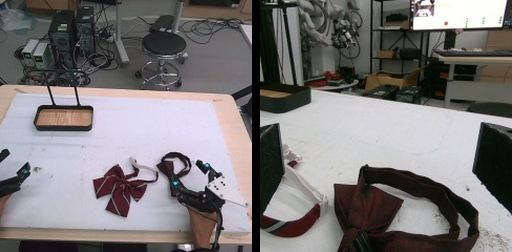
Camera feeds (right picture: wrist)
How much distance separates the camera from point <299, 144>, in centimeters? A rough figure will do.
~28 cm

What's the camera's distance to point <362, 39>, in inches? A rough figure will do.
~133 in

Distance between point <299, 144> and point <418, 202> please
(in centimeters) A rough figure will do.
~17 cm

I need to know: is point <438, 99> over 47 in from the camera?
Yes

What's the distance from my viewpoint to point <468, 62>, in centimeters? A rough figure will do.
~137 cm

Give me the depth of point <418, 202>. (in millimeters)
~199 mm

